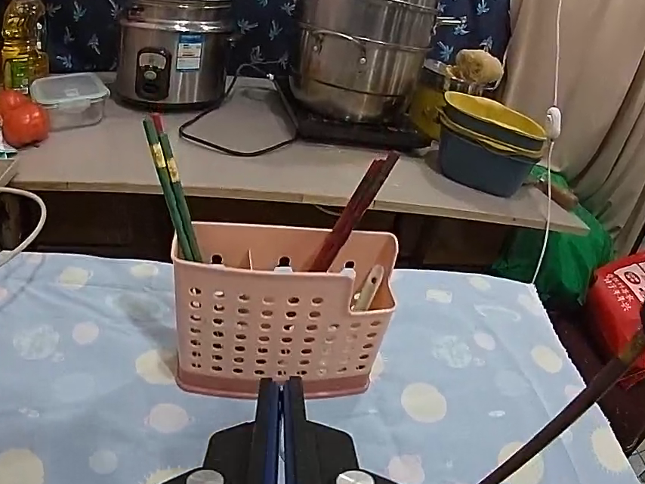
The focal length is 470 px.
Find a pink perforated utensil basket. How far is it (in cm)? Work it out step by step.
Position in the image: (248, 319)
Edges: (176, 307), (391, 317)
Span in the image = sqrt((391 - 176)^2 + (317 - 307)^2) = 215 px
Actual span: about 17.9 cm
Distance from the camera = focal length * actual span / span in the image = 470 * 17.9 / 215 = 39.1 cm
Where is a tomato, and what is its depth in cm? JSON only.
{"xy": [26, 125], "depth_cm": 69.1}
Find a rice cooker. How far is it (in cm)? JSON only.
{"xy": [177, 29], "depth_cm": 79.5}
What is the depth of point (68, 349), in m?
0.431
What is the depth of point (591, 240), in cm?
99.3
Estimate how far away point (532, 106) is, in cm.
107.1
